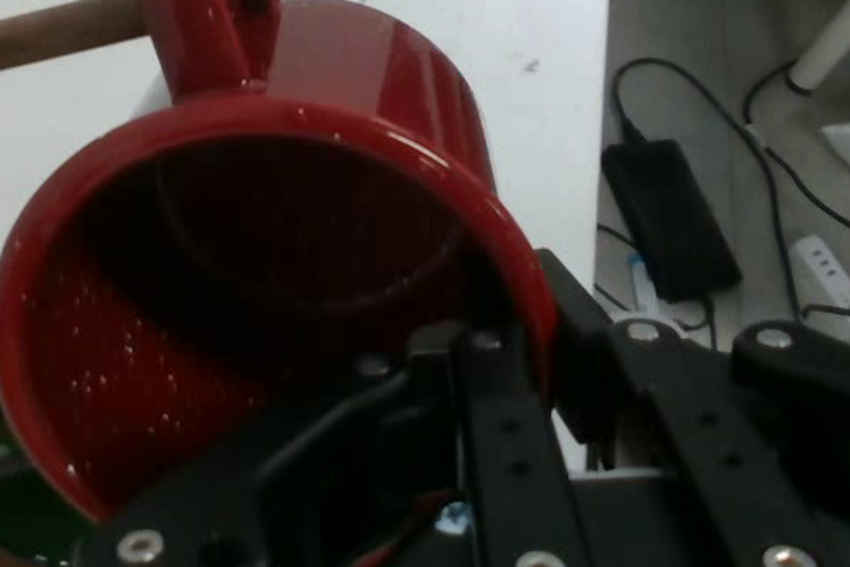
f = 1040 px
The red mug and the power brick: which is further from the camera?

the power brick

How long is the power brick in actual size? A rough figure will do.

around 189 mm

